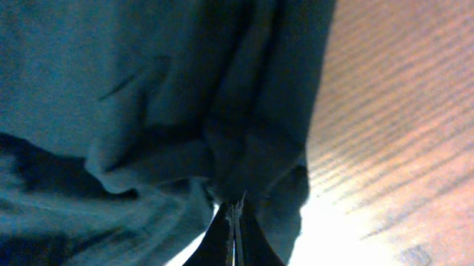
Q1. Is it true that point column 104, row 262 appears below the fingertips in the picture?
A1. yes

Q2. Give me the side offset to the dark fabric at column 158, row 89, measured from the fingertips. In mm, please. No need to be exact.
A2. 41 mm left

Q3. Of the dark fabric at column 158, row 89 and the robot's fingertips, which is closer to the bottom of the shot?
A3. the robot's fingertips

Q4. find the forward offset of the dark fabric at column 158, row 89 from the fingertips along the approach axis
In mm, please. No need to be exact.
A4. 54 mm

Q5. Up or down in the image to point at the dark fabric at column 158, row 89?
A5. up

